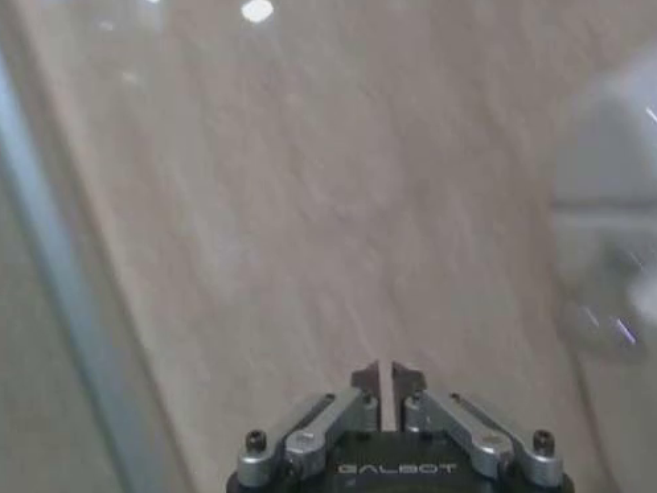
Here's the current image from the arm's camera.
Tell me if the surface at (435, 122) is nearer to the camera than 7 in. no
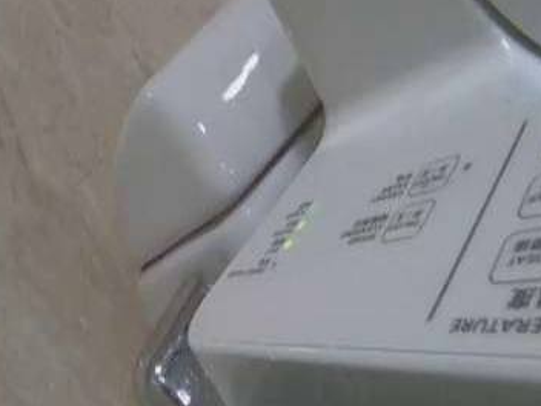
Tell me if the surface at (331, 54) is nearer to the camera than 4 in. no
